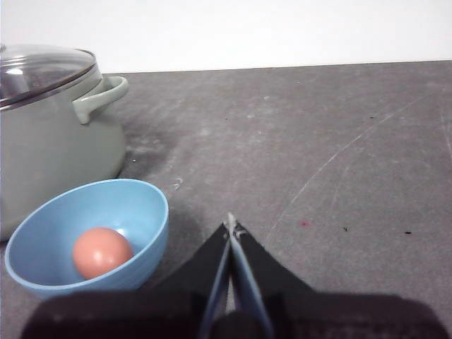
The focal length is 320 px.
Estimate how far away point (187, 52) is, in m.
0.770
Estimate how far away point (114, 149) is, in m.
0.364
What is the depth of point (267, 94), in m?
0.606
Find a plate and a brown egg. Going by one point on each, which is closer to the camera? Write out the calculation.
Plate: at (135, 205), depth ≈ 29.8 cm
Brown egg: at (102, 251), depth ≈ 24.9 cm
Depths: 24.9 < 29.8
Closer to the camera: brown egg
